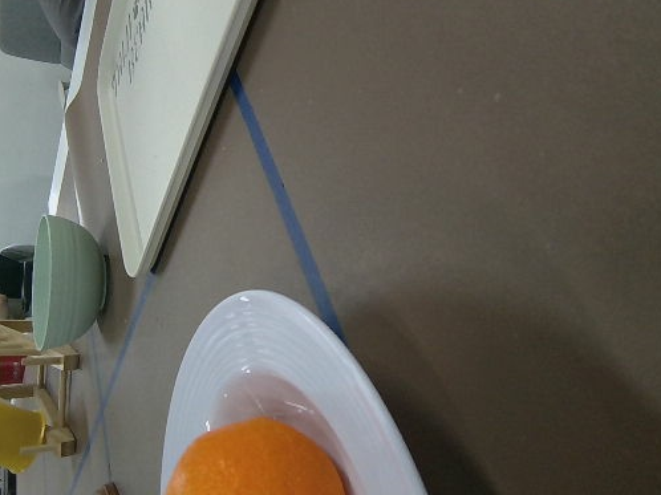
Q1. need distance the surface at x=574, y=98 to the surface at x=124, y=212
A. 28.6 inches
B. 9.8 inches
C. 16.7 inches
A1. C.

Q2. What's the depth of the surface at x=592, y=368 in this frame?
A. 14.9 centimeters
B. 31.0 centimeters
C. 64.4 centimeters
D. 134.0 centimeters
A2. A.

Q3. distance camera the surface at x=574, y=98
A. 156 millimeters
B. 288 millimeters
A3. A.

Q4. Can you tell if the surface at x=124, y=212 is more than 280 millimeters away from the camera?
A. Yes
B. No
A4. A.

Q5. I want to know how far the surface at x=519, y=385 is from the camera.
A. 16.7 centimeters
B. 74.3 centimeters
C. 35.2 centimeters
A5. A.

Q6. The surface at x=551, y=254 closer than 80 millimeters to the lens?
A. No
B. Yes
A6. A.

